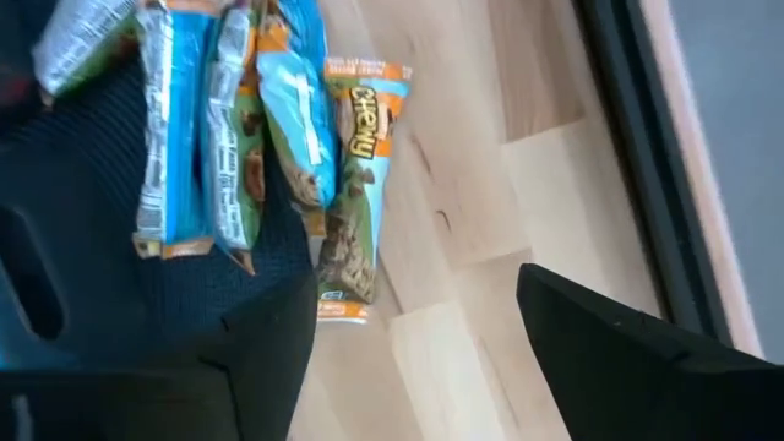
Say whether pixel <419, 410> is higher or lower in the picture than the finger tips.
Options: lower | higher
lower
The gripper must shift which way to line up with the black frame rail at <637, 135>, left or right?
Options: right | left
right
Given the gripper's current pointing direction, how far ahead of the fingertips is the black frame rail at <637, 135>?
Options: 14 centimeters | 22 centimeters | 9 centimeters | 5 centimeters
9 centimeters
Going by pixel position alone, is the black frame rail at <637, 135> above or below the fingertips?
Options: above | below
above
